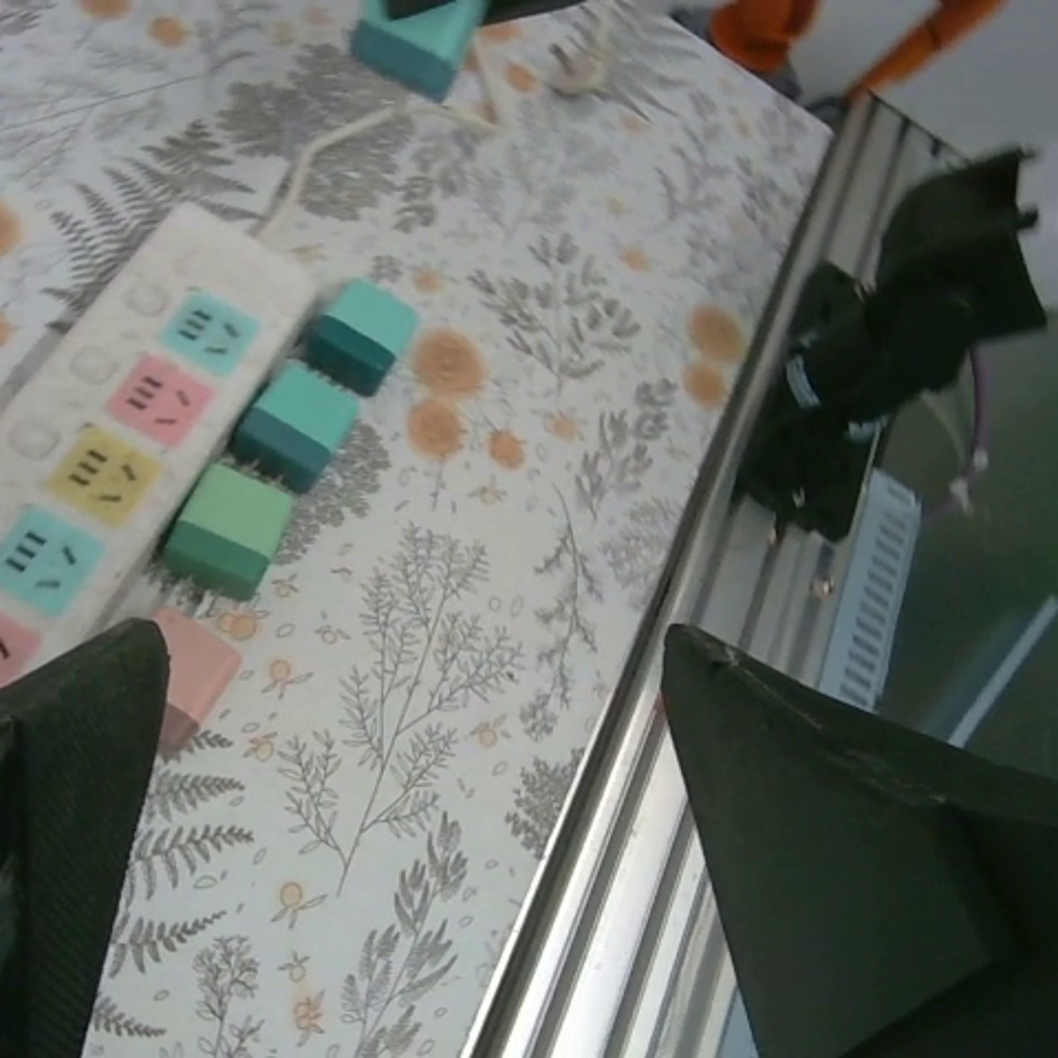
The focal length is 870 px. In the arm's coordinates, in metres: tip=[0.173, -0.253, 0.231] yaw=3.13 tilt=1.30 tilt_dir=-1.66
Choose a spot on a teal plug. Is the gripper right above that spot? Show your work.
Teal plug: at (419, 49)
Spot straight below the gripper: (258, 797)
Gap right in the image: about 0.025 m
Gap up in the image: about 0.263 m
Image right, in the arm's axes = (cos(yaw), sin(yaw)) = (cos(3.13), sin(3.13)) = (-1.000, 0.012)
Image up, in the arm's axes = (-sin(yaw), cos(yaw)) = (-0.012, -1.000)
Move = gap right * image right + gap up * image up = 0.025 * (-1.000, 0.012) + 0.263 * (-0.012, -1.000) = (-0.028, -0.263) m
Target = tip + move = (0.173, -0.253) + (-0.028, -0.263) = (0.145, -0.516) m
Distance to move = sqrt((-0.028)^2 + (-0.263)^2) = 0.264 m
Lined up (within 0.02 m)? 0.264 >= 0.02, so no
